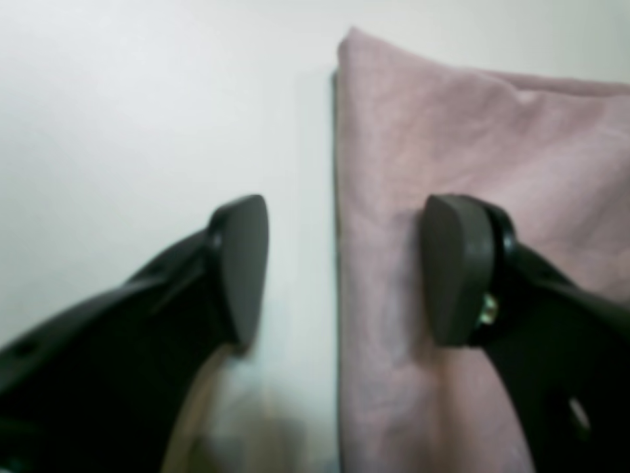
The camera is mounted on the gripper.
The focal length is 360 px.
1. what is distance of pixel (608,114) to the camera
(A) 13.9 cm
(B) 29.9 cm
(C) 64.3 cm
A
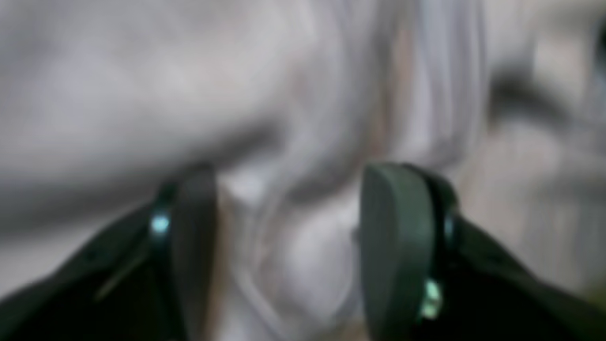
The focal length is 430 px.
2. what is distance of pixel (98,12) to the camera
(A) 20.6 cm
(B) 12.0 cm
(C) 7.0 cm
B
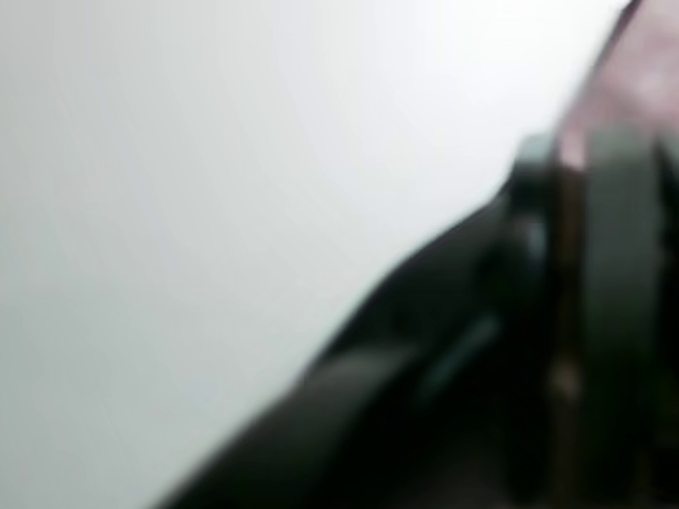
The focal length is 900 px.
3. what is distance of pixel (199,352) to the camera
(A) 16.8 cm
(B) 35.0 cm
A
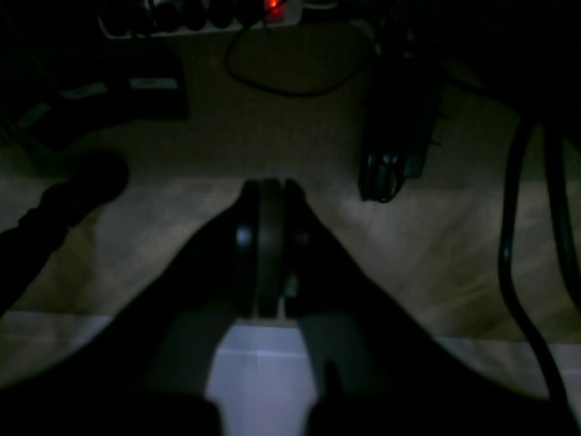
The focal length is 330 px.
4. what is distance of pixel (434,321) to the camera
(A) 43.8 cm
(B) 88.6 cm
B
